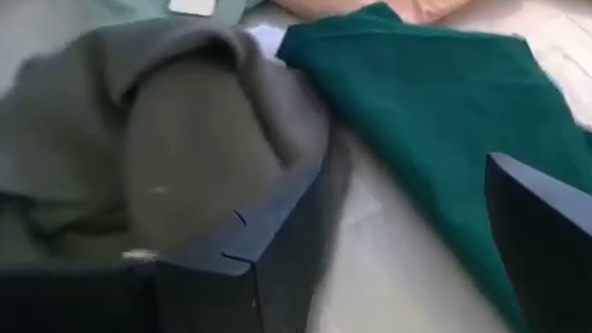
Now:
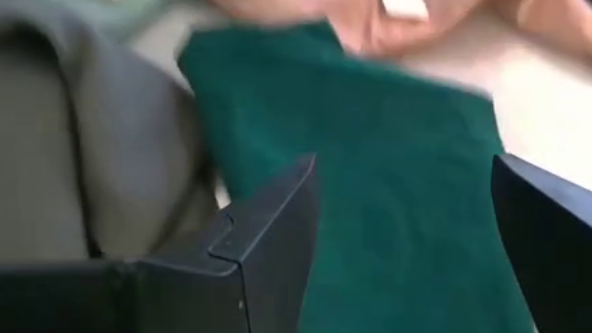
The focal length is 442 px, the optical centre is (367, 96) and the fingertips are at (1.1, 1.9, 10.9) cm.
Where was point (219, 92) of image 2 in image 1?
[331, 68]
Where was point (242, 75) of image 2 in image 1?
[342, 55]
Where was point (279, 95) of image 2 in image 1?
[373, 64]
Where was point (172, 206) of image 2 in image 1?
[323, 157]
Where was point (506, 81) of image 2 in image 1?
[532, 24]
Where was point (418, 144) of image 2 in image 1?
[485, 80]
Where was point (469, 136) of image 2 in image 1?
[520, 68]
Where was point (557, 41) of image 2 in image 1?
out of view
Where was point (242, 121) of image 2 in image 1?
[355, 87]
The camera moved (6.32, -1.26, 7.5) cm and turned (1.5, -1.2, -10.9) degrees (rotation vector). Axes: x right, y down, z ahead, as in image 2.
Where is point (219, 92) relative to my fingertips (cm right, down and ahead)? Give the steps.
In image 1: (331, 68)
Lens distortion: small
With the camera's turn undone = (331, 68) rotated by (-1.5, 1.2, 10.9) degrees = (345, 74)
Parallax in x = 345 - 219 = 126 px
Pixels from centre = 345 - 367 = -22 px
Depth = (focal length * move right - pixels from centre * move ahead) / parallax = (442 * 6.32 - (-22) * 7.5) / 126 = (2793.44 - (-165)) / 126 = 2958.44 / 126 = 23.5 cm
Right of the camera = (x - centre x) * depth / focal length = (219 - 367) * 23.5 / 442 = -7.9 cm
Down from the camera = (y - centre y) * depth / focal length = (92 - 96) * 23.5 / 442 = -0.2 cm
From the fingertips = (right, down, depth) - fingertips = (-7.9, -0.2, 23.5) - (1.1, 1.9, 10.9) = (-9.0, -2.1, 12.6) cm
Between the fingers? no
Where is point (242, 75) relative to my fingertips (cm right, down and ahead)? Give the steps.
In image 1: (342, 55)
Lens distortion: small
With the camera's turn undone = (342, 55) rotated by (-1.5, 1.2, 10.9) degrees = (358, 64)
Parallax in x = 358 - 242 = 116 px
Pixels from centre = 358 - 367 = -9 px
Depth = (focal length * move right - pixels from centre * move ahead) / parallax = (442 * 6.32 - (-9) * 7.5) / 116 = (2793.44 - (-67.5)) / 116 = 2860.94 / 116 = 24.7 cm
Right of the camera = (x - centre x) * depth / focal length = (242 - 367) * 24.7 / 442 = -7.0 cm
Down from the camera = (y - centre y) * depth / focal length = (75 - 96) * 24.7 / 442 = -1.2 cm
From the fingertips = (right, down, depth) - fingertips = (-7.0, -1.2, 24.7) - (1.1, 1.9, 10.9) = (-8.1, -3.1, 13.8) cm
Between the fingers? no
